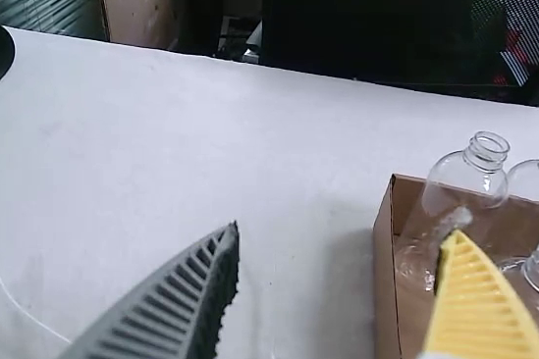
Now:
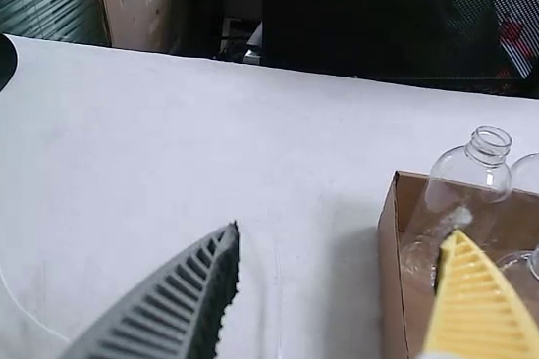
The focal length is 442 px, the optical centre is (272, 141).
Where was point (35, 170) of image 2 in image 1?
[31, 163]
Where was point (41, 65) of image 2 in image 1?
[39, 58]
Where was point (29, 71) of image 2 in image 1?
[27, 63]
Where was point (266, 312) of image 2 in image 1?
[260, 312]
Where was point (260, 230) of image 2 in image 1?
[256, 229]
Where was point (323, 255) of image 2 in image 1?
[318, 256]
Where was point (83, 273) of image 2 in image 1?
[78, 268]
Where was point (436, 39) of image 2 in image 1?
[435, 44]
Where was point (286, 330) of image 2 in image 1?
[279, 330]
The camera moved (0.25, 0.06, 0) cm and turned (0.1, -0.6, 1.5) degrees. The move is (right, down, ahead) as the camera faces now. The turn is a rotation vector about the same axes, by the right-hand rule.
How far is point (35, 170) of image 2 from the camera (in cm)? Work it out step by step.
Same point in image 1: (31, 163)
Lens distortion: small
Without the rotation = (31, 163) rotated by (-0.1, 0.6, -1.5) degrees = (38, 170)
Disparity in x = 38 - 35 = 3 px, too small to triangulate
Estimated depth ~ 41.1 cm
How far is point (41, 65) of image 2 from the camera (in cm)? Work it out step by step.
Same point in image 1: (39, 58)
Lens distortion: small
Without the rotation = (39, 58) rotated by (-0.1, 0.6, -1.5) degrees = (43, 65)
Disparity in x = 43 - 41 = 2 px, too small to triangulate
Estimated depth ~ 56.3 cm
